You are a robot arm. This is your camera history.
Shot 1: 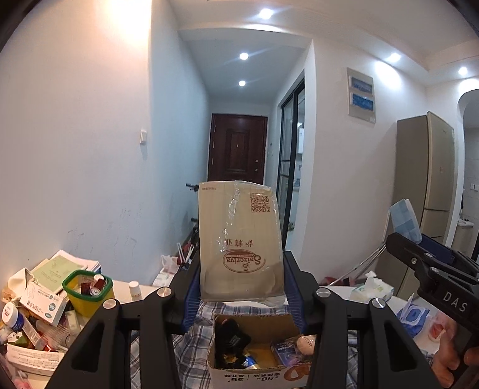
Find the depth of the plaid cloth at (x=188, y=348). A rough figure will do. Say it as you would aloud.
twenty-nine centimetres
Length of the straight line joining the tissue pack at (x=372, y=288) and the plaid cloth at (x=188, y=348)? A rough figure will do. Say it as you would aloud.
fifty-one centimetres
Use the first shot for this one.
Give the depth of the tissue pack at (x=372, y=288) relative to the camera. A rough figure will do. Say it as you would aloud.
forty centimetres
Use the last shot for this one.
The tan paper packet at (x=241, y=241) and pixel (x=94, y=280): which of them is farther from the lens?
pixel (x=94, y=280)
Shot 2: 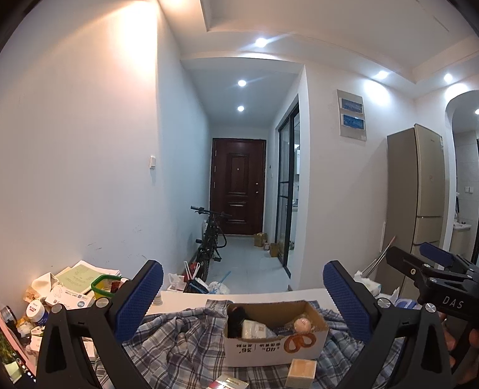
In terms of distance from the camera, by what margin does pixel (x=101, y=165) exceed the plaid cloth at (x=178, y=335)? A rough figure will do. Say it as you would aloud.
thirty-nine centimetres
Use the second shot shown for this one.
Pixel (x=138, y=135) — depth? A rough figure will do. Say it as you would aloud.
one hundred seven centimetres
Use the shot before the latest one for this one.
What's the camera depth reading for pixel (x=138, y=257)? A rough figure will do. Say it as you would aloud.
one hundred fifteen centimetres
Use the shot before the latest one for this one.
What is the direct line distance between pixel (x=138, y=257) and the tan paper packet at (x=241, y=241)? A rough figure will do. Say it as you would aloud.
one hundred thirty-two centimetres
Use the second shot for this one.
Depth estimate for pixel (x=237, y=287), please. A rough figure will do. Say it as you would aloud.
two hundred centimetres
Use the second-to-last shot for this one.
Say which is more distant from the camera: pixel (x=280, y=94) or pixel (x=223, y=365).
pixel (x=280, y=94)
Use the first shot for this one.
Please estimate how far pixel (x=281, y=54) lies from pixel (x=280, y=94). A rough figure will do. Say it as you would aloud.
one hundred twelve centimetres
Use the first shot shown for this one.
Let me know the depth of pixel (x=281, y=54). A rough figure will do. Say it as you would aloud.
one hundred seventy-one centimetres
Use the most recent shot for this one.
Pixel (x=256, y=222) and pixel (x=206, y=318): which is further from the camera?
pixel (x=256, y=222)
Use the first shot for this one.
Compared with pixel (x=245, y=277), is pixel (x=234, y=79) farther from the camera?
yes
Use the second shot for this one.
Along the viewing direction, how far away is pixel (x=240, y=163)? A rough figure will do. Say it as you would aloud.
four hundred twenty-seven centimetres
